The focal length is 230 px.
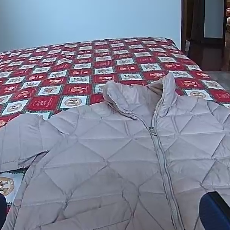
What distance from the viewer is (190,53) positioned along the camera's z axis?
126.69 inches

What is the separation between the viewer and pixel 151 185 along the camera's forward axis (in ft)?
1.177

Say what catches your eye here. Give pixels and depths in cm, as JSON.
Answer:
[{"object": "zipper", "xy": [170, 198], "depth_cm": 33.3}]

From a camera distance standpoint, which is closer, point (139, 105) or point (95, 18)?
point (139, 105)

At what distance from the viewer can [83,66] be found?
40.06 inches

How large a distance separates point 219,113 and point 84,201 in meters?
0.402

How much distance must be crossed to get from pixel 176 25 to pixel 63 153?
2.320 metres

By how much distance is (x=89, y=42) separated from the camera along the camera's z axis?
1.480 metres

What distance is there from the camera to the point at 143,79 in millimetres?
835

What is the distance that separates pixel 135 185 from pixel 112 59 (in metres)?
0.802

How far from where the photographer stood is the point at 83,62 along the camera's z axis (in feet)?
3.516

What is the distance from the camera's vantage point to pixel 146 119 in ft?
1.828

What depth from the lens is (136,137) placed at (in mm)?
492

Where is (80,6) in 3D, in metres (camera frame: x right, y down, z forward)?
(-0.334, -1.101, 2.169)

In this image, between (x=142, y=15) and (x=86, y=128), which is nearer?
(x=86, y=128)

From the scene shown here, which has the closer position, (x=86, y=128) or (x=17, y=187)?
(x=17, y=187)

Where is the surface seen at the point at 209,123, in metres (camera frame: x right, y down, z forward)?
(0.222, 0.017, 0.521)

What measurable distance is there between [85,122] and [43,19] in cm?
201.0
